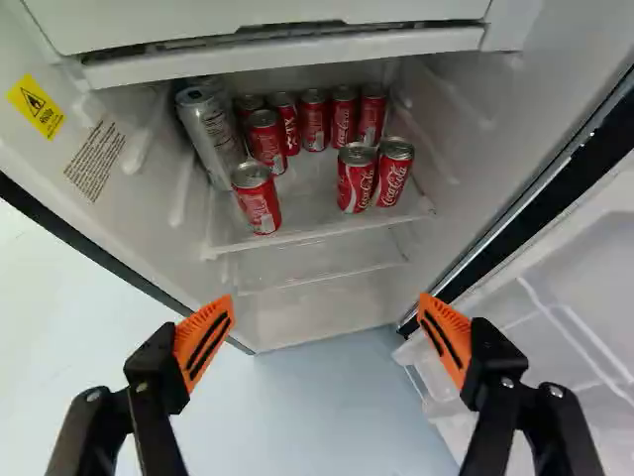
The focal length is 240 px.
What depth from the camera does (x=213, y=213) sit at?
420 millimetres

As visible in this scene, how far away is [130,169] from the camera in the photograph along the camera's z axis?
9.07 inches

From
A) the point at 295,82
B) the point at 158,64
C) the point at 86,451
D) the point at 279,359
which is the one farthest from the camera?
the point at 279,359

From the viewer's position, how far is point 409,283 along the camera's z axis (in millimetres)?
567

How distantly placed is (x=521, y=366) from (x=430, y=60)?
41.9 cm

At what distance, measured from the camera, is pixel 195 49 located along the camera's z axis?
180 millimetres

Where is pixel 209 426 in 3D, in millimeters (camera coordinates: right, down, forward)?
(-283, 431, 562)

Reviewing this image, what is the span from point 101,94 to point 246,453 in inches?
27.34

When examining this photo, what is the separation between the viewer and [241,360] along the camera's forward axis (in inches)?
25.43

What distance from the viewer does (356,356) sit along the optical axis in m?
0.664

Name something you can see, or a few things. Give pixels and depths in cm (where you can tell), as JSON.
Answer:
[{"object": "tall silver can", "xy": [209, 139], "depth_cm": 35.5}, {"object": "shelf", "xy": [312, 216]}, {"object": "floor", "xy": [337, 387], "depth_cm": 62.1}, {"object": "yellow label", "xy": [37, 105]}, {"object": "white panel", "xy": [276, 59], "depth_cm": 19.8}]

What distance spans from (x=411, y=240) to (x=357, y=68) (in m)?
0.358

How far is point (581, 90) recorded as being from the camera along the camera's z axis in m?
0.182

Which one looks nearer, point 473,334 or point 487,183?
point 473,334

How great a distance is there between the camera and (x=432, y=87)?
0.356m

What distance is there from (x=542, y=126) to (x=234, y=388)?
2.498 feet

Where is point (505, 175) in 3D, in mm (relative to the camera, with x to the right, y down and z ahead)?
(206, -84, 269)

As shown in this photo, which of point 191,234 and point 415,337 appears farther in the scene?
point 415,337
